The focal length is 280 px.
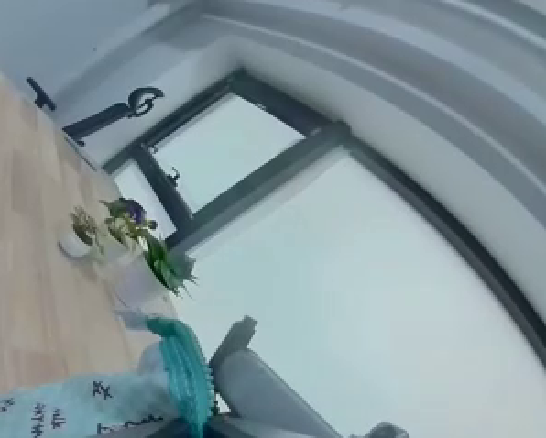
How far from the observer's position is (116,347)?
1.177 ft

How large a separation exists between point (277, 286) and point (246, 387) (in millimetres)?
1043

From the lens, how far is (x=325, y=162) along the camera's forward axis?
140.6 cm

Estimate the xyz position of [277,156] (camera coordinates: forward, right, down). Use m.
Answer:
(1.374, 0.026, -0.297)

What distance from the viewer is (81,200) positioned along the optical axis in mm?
630

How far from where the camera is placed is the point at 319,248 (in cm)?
119.3

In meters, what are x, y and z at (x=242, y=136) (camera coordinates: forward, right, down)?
(1.616, -0.159, -0.474)

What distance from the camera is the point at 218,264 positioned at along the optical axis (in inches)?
48.36

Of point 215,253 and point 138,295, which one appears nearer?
point 138,295

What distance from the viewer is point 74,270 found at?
15.31 inches

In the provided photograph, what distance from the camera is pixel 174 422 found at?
0.267ft

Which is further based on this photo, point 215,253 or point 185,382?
point 215,253

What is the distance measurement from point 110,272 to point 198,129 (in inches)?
56.60

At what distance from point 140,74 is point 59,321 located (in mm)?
1921

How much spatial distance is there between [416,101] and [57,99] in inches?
88.89

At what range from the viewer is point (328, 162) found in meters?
1.41

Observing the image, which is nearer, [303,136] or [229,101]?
[303,136]
